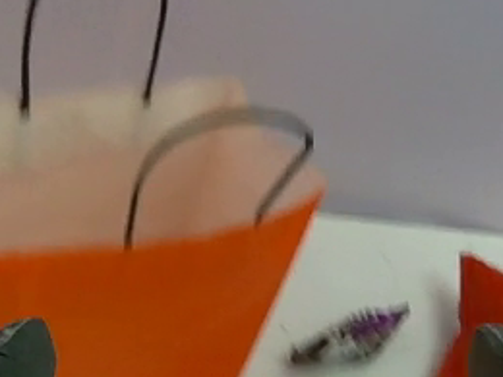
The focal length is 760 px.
Question: Find the silver-purple packet. Give the pixel, then the depth in cm.
Answer: [351, 335], 68.7 cm

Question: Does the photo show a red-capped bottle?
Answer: no

